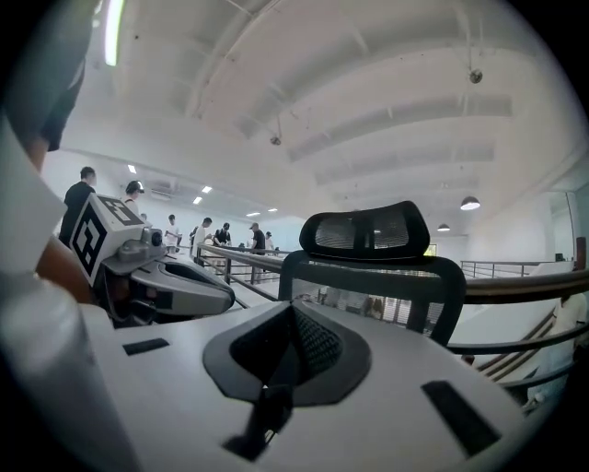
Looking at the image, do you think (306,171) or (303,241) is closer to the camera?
(303,241)

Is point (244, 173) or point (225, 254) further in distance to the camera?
point (244, 173)

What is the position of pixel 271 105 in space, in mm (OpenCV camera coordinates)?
(-455, -2427, 2065)

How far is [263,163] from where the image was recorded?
335.4 centimetres

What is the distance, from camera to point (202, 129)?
2.19m

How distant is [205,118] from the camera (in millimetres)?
2106

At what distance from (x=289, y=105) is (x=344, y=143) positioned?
5.142ft

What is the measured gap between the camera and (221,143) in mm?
2566

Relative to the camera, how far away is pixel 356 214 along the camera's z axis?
412 mm

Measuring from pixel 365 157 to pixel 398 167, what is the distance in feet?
3.32

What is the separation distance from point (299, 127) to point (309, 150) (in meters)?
0.75

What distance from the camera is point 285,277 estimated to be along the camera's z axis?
508mm

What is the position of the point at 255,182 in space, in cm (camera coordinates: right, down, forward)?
(-102.9, -134.0, 341.5)

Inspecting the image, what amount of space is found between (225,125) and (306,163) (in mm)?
2345

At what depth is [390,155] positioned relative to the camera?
285.9 cm

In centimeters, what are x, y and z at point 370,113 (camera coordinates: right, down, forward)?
(148.9, -237.0, 204.1)

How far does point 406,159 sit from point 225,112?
4.33m

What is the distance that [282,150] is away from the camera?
11.034 ft

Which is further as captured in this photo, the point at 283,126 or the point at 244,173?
the point at 244,173

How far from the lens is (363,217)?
386 millimetres

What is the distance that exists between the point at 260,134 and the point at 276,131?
367 millimetres

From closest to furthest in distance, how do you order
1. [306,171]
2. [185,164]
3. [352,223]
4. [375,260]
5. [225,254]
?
[375,260], [352,223], [225,254], [185,164], [306,171]

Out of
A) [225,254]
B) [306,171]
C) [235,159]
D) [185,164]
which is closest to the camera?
[225,254]
